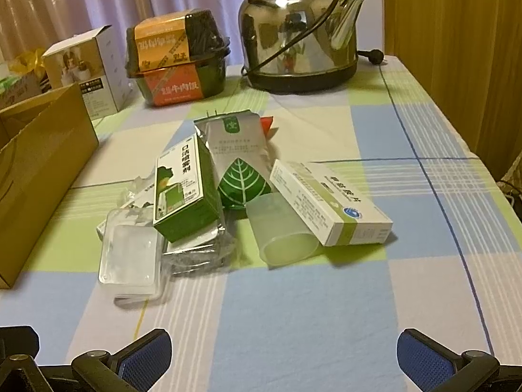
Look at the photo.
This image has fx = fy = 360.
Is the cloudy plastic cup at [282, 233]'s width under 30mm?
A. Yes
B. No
B.
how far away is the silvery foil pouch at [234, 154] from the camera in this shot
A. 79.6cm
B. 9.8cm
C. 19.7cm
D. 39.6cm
D.
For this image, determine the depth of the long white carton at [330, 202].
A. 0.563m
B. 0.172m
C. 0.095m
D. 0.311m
D.
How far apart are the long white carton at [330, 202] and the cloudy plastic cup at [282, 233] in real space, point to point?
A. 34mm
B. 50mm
B.
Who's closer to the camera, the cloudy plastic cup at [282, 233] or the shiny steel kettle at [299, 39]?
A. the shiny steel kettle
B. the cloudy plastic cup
B.
